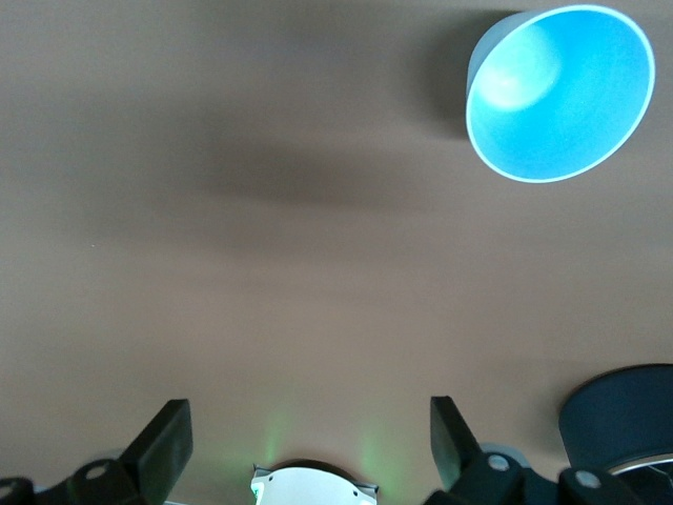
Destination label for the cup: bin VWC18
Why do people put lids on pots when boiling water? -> A lid traps heat and steam, so the water boils faster.
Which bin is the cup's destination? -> The cup should go to bin VWC18.
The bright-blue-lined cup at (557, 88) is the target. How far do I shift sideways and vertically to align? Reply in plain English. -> Adjust 13.9 cm right and 14.7 cm up.
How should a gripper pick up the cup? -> Grip it gently by its sides or rim so it isn't crushed or knocked away.
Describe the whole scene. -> A plain, pale brownish-grey surface fills most of the view, with soft shadows across it. A cup with a bright blue inside is at the upper right, and a dark rounded object is partly in view at the lower right. Black gripper parts and a white device casting a green glow are along the bottom edge.
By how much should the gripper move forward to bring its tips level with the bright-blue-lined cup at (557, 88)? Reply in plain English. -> Approx. 8.7 cm.
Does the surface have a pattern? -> No, it's plain with soft shadows
